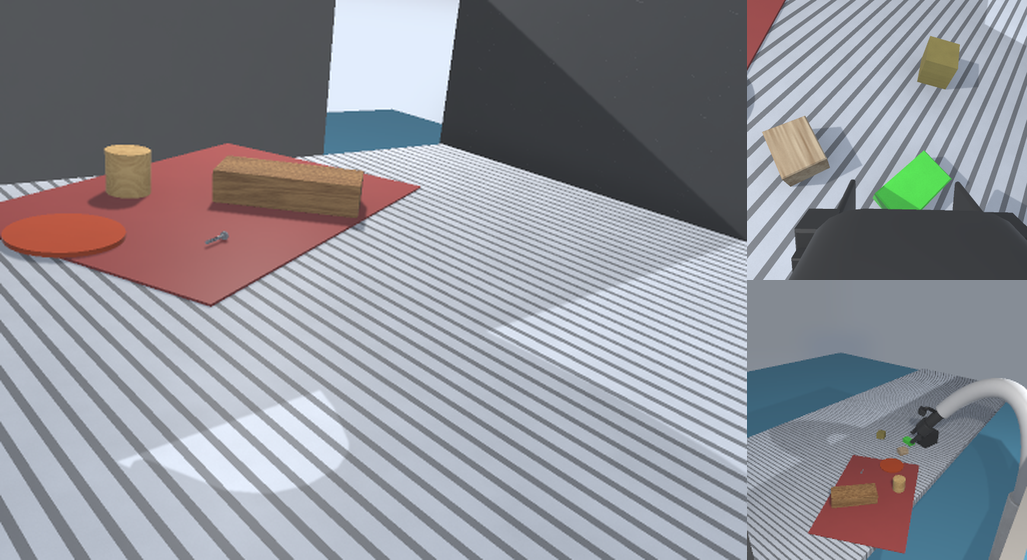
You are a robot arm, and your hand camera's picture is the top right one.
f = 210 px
Is the block seen at (913, 185) nearer to the camera than point (925, 78), or the other way round? The block seen at (913, 185)
Is point (818, 74) nearer to the camera than point (868, 199), or the other way round? Point (868, 199)
Is point (900, 200) nearer to the camera than point (976, 192), or the other way round? Point (900, 200)
What distance separates point (854, 135) from the camera (millimeters)? No need to be exact. 179 mm
Distance of point (898, 111) from the lens (millimeters)? No need to be exact. 196 mm
What is the distance between point (898, 111) and point (854, 135), measured point to point (millimeters)? No need to be exact. 47 mm
